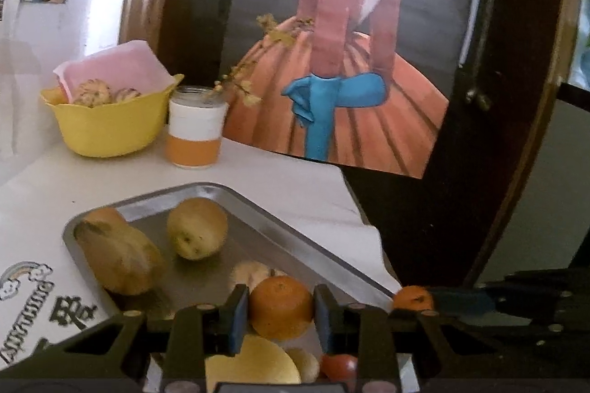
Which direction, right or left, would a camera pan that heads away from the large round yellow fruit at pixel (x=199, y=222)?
right
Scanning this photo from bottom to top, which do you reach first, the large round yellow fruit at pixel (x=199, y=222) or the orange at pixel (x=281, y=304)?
the orange
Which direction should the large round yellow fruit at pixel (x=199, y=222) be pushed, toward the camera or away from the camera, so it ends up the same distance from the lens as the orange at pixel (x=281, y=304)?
toward the camera
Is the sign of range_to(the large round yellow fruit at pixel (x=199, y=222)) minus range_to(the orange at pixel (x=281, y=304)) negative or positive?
positive
